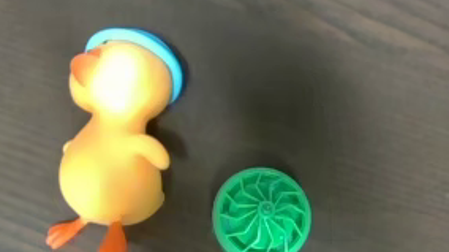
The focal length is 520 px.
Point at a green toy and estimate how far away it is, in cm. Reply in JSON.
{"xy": [263, 205], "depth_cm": 26.5}
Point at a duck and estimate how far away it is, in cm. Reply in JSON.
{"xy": [125, 78], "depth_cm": 25.5}
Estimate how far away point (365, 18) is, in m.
0.332
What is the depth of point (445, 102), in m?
0.324
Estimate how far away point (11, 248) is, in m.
0.275
